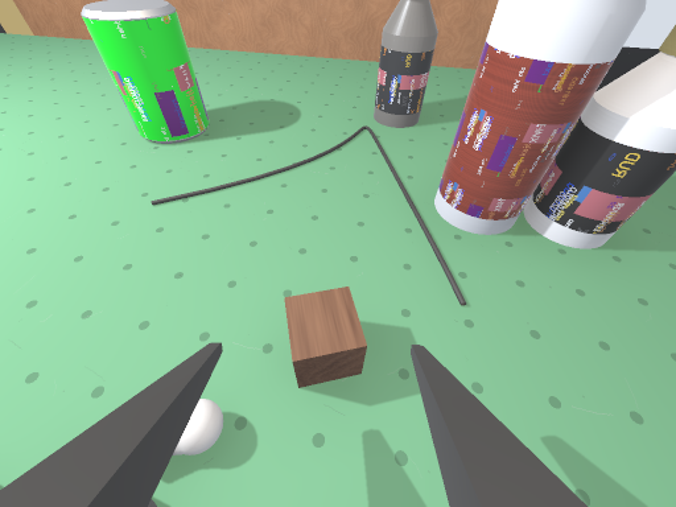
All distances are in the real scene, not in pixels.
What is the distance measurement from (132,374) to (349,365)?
113 millimetres

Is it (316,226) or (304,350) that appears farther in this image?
(316,226)

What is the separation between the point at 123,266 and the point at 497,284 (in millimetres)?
253

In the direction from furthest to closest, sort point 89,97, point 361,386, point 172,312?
point 89,97, point 172,312, point 361,386

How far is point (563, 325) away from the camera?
0.583 ft

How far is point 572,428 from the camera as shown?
5.54 inches

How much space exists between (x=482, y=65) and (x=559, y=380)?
181 mm

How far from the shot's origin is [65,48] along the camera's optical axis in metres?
0.545

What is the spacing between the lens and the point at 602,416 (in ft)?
0.474

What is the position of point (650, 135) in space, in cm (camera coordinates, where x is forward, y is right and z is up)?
(16.1, 17.0, 6.4)

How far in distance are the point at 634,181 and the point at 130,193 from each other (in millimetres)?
367

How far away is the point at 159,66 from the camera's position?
0.265m

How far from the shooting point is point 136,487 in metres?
0.063

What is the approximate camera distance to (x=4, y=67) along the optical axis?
1.530 ft

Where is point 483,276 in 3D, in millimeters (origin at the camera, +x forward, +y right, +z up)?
(202, 99, -16)

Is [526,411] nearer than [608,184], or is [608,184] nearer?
[526,411]

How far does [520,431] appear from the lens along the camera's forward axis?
13.9 centimetres
